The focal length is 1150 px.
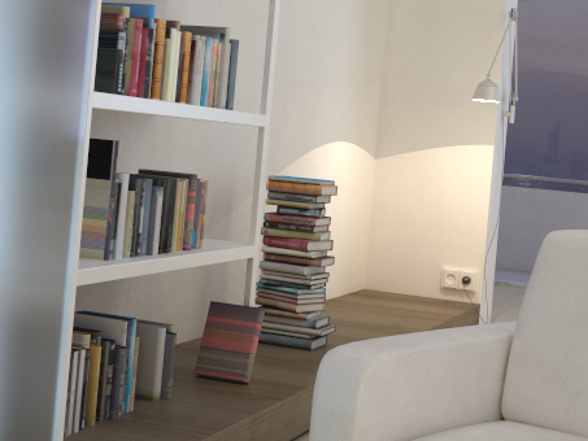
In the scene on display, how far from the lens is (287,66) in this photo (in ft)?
17.8

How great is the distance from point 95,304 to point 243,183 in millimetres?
1251

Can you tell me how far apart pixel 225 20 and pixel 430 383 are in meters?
2.48

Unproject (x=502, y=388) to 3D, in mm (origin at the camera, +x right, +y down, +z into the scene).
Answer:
(518, 414, 2880)

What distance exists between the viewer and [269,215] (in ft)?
15.8

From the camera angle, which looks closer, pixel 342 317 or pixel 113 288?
pixel 113 288

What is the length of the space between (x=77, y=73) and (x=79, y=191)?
262 millimetres

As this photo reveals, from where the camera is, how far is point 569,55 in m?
14.0

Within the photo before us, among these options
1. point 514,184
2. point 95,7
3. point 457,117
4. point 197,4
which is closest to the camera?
point 95,7

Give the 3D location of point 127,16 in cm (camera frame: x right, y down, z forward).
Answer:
(-47, -58, 326)

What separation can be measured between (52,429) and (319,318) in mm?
2361

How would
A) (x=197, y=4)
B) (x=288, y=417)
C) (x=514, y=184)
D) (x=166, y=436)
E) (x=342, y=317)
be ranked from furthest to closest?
(x=514, y=184) → (x=342, y=317) → (x=197, y=4) → (x=288, y=417) → (x=166, y=436)

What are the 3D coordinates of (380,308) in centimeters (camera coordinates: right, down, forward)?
(46, 46, 618)

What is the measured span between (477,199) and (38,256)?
4549 millimetres

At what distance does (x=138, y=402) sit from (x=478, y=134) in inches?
141

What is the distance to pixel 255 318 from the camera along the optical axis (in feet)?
13.3

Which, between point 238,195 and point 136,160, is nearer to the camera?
point 136,160

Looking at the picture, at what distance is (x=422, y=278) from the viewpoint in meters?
6.82

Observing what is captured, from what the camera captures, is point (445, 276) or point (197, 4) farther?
point (445, 276)

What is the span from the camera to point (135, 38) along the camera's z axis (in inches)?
129

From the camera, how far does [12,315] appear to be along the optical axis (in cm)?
237

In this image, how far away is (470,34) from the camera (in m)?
6.66

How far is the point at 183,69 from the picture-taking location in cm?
358
